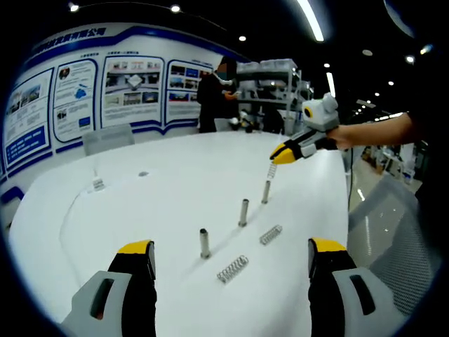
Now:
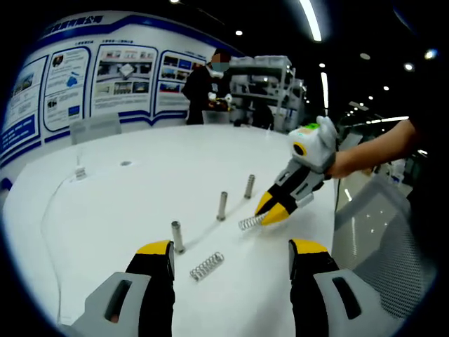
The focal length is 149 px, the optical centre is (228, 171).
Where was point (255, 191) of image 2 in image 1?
[270, 196]
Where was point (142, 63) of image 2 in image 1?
[149, 73]
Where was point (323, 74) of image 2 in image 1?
[328, 74]
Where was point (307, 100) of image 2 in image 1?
hidden
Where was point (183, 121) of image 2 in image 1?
[195, 130]
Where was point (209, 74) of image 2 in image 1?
[219, 82]
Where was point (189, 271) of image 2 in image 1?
[216, 274]
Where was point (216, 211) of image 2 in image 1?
[238, 218]
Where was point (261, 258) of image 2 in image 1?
[282, 259]
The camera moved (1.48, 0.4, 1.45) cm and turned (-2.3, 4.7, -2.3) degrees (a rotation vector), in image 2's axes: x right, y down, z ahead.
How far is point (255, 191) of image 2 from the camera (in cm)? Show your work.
In image 1: (270, 196)
Lens distortion: small
With the camera's turn undone = (270, 196) rotated by (2.3, -4.7, 2.3) degrees = (256, 191)
Shift in x = 256 − 255 = 1 px, too small to triangulate
Estimated depth ≈ 38.2 cm
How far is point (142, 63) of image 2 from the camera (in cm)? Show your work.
In image 1: (149, 73)
Lens distortion: too large to triangulate
Estimated depth ≈ 139.9 cm
